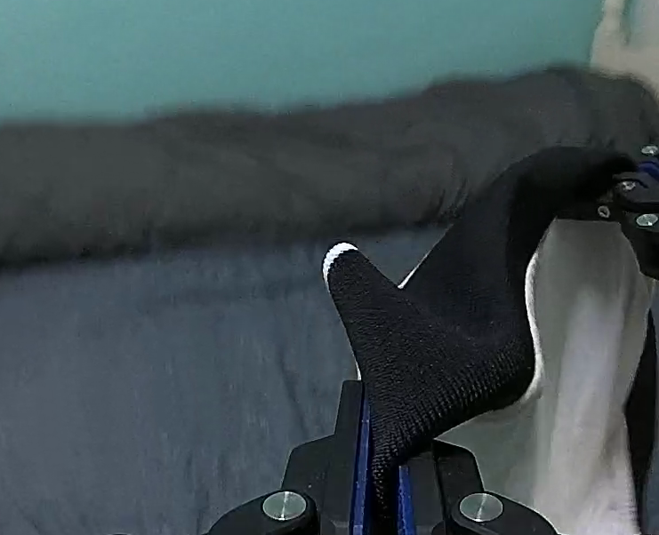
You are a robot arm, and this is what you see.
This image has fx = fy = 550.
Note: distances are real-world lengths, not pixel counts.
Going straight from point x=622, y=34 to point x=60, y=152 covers 1.309 meters.
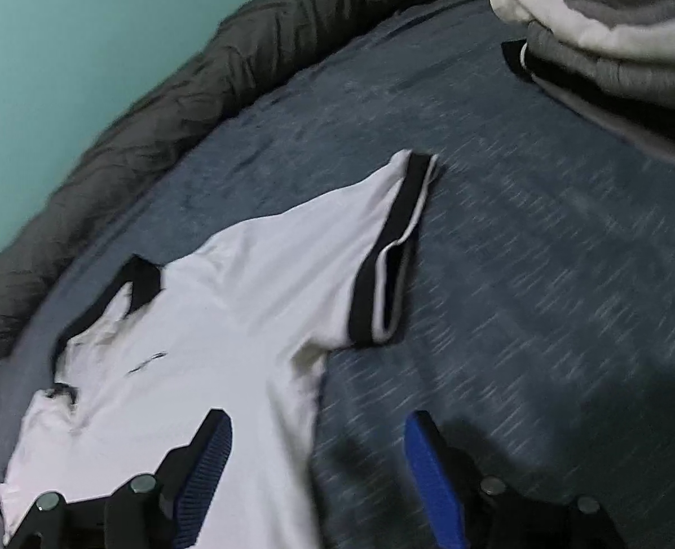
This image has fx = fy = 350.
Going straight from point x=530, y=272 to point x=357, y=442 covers 0.121 meters.
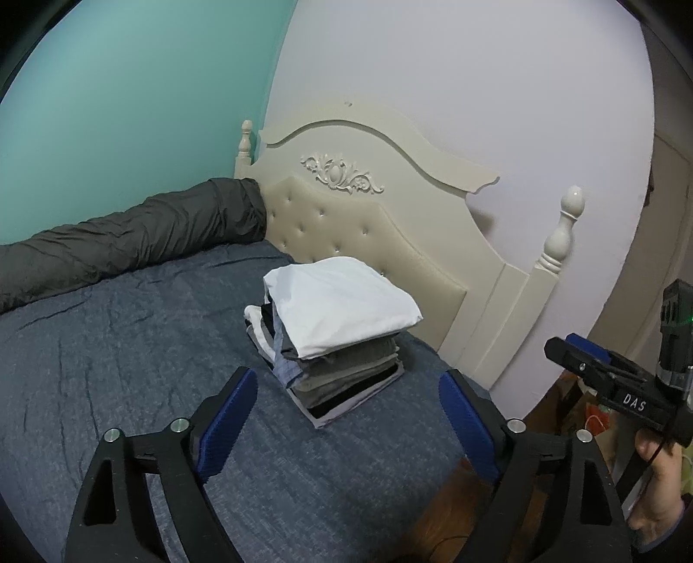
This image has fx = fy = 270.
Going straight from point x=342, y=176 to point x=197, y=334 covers 0.660 meters.
